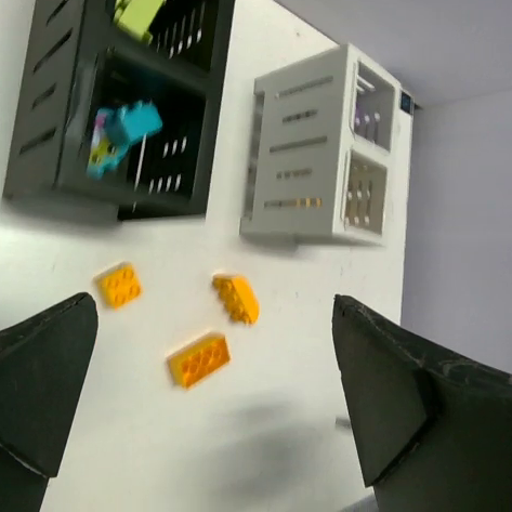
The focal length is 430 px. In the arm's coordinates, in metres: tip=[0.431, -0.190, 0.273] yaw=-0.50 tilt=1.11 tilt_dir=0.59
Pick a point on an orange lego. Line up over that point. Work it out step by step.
Orange lego: pixel (119, 285)
Going straight down, the gripper lands at: (5, 285)
Error right in the picture ~ 0.088 m
Error up in the picture ~ -0.001 m
Picture right, in the arm's axes = (cos(yaw), sin(yaw)) = (cos(-0.50), sin(-0.50)) = (0.878, -0.479)
Picture up, in the arm's axes = (-sin(yaw), cos(yaw)) = (0.479, 0.878)
Move = error right * picture right + error up * picture up = 0.088 * (0.878, -0.479) + (-0.001) * (0.479, 0.878) = (0.077, -0.043) m
New position = tip + move = (0.431, -0.190) + (0.077, -0.043) = (0.508, -0.233) m
Length of the move = sqrt(0.077**2 + (-0.043)**2) = 0.088 m
Already lined up (within 0.02 m)? 0.088 >= 0.02, so no
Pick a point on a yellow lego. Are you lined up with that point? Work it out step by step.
Yellow lego: pixel (206, 355)
Going straight down, the gripper lands at: (5, 285)
Error right in the picture ~ 0.190 m
Error up in the picture ~ -0.076 m
Picture right, in the arm's axes = (cos(yaw), sin(yaw)) = (cos(-0.50), sin(-0.50)) = (0.878, -0.479)
Picture up, in the arm's axes = (-sin(yaw), cos(yaw)) = (0.479, 0.878)
Move = error right * picture right + error up * picture up = 0.190 * (0.878, -0.479) + (-0.076) * (0.479, 0.878) = (0.130, -0.158) m
New position = tip + move = (0.431, -0.190) + (0.130, -0.158) = (0.561, -0.348) m
Length of the move = sqrt(0.130**2 + (-0.158)**2) = 0.205 m
Lined up (within 0.02 m)? 0.205 >= 0.02, so no
